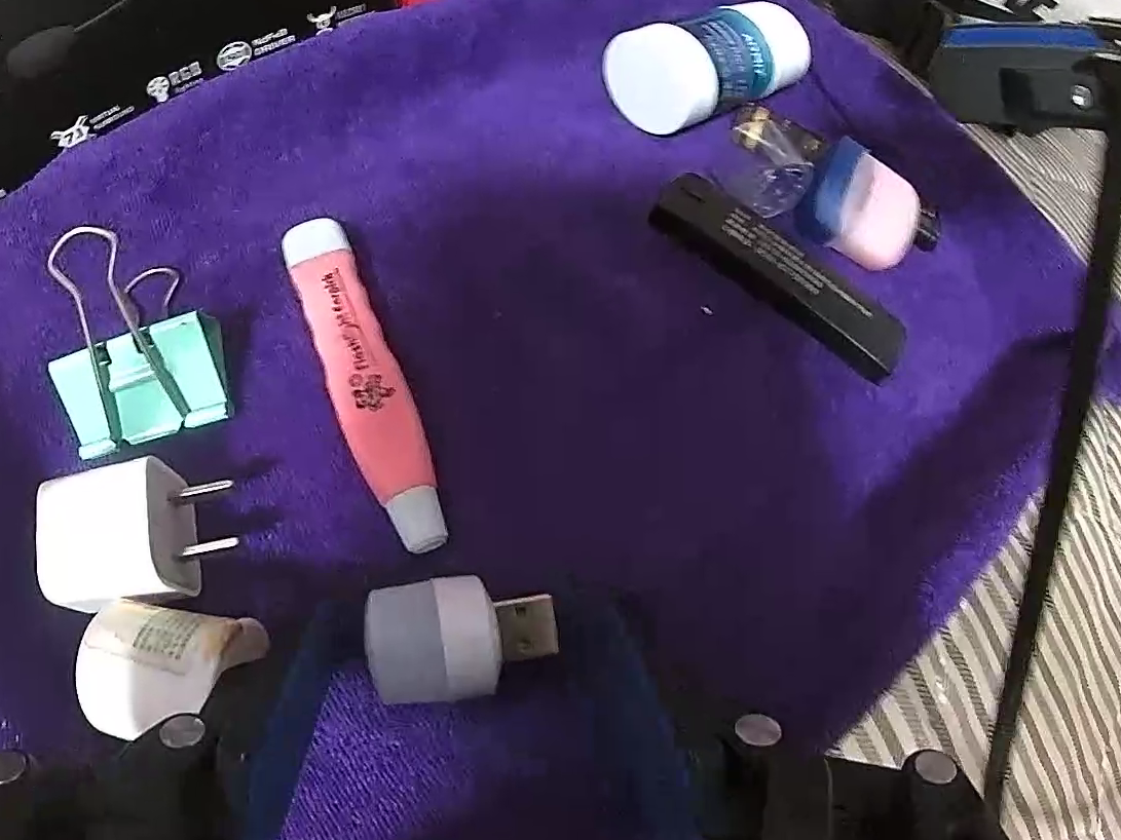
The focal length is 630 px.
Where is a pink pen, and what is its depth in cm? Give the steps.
Position in the image: (367, 386)
Opposite edges: (331, 399), (402, 374)
Apparent size = √((402 − 331)² + (399 − 374)²) = 75 px
Real size ≈ 1.6 cm
Distance from the camera = focal length × real size / apparent size = 630 × 1.6 / 75 = 13.4 cm
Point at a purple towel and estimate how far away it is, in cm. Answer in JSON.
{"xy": [630, 427], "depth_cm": 14.2}
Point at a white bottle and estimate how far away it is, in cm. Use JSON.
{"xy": [670, 75], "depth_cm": 15.6}
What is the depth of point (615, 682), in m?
0.098
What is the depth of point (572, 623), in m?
0.121
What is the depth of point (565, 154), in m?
0.173
